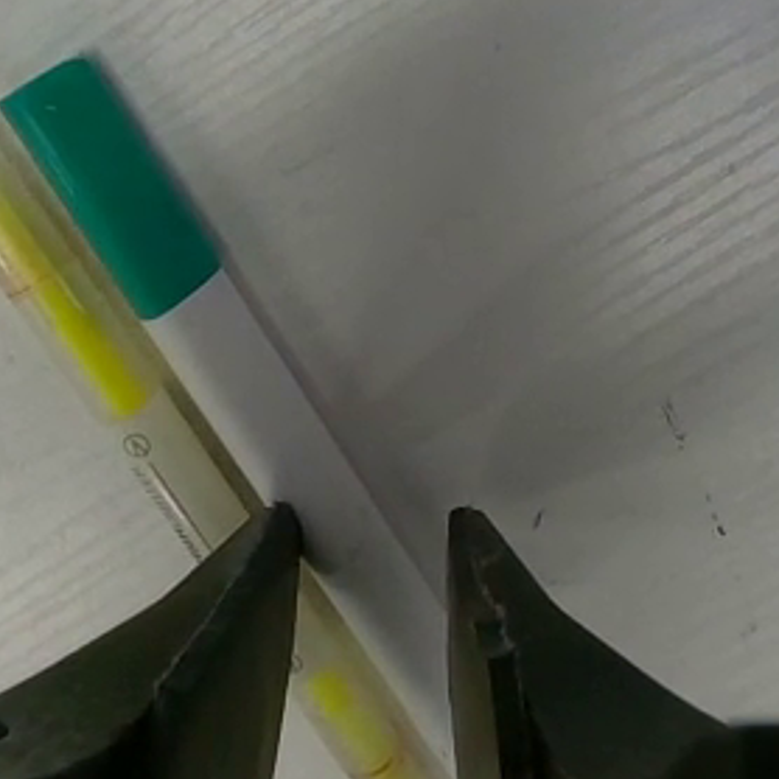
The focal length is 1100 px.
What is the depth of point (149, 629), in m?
0.10
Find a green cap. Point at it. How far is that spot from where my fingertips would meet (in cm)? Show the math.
Where the fingertips would meet: at (368, 536), depth ≈ 14.9 cm
Green cap: at (68, 116), depth ≈ 13.0 cm
Forward = object depth − fingertip depth = 13.0 − 14.9 = -1.9 cm
Right of the fingertips ≈ -3.5 cm
Down from the fingertips ≈ -5.2 cm
Distance = √(forward² + right² + down²) = √((-1.9)² + (-3.5)² + (-5.2)²) = 6.5 cm
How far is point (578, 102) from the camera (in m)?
0.13
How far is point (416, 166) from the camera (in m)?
0.13
